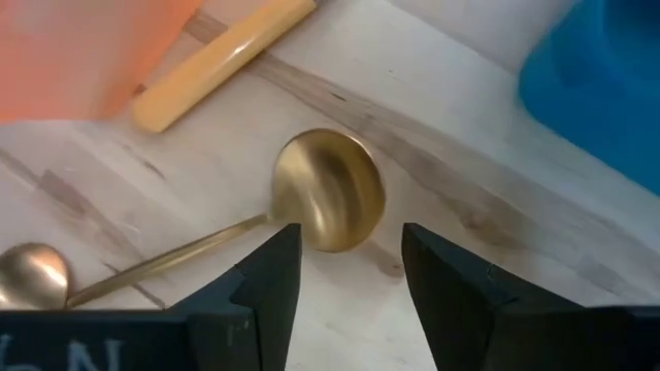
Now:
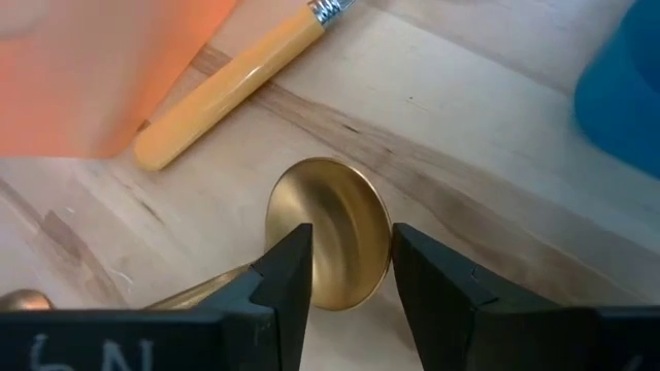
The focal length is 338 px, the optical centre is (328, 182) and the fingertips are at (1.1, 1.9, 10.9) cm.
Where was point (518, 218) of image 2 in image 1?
[472, 174]
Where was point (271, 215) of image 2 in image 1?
[278, 174]
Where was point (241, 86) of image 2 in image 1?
[236, 56]
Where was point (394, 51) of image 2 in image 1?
[376, 27]
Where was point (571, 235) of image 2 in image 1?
[512, 187]
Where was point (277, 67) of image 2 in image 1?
[271, 38]
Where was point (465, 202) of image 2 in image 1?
[434, 162]
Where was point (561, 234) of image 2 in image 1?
[504, 187]
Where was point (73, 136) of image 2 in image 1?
[72, 100]
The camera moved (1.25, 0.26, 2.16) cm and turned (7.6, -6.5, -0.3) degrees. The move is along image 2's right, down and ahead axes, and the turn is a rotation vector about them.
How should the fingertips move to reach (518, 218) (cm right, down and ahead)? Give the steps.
Match in image 1: (472, 174)
Lens distortion: small
Corrected for the turn = (472, 174) rotated by (-7.6, 6.5, 0.3) degrees = (521, 221)
Parallax in x = 521 - 518 = 3 px, too small to triangulate
Depth by eye: about 10.5 cm
Right of the camera = (x - centre x) * depth / focal length = (518 - 328) * 10.5 / 338 = 5.9 cm
Down from the camera = (y - centre y) * depth / focal length = (218 - 182) * 10.5 / 338 = 1.1 cm
Offset = (right, down, depth) - fingertips = (5.9, 1.1, 10.5) - (1.1, 1.9, 10.9) = (4.8, -0.8, -0.4) cm
Between the fingers? maybe
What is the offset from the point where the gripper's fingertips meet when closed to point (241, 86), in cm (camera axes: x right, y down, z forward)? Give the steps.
Match in image 1: (236, 56)
Lens distortion: small
Corrected for the turn = (236, 56) rotated by (-7.6, 6.5, 0.3) degrees = (279, 107)
Parallax in x = 279 - 241 = 38 px
Pixels from centre = 279 - 328 = -49 px
Depth = (focal length * move right - pixels from centre * move ahead) / parallax = (338 * 1.25 - (-49) * 2.16) / 38 = (422.5 - (-105.84)) / 38 = 528.34 / 38 = 13.9 cm
Right of the camera = (x - centre x) * depth / focal length = (241 - 328) * 13.9 / 338 = -3.6 cm
Down from the camera = (y - centre y) * depth / focal length = (86 - 182) * 13.9 / 338 = -3.9 cm
Offset = (right, down, depth) - fingertips = (-3.6, -3.9, 13.9) - (1.1, 1.9, 10.9) = (-4.7, -5.8, 3.0) cm
Between the fingers? no
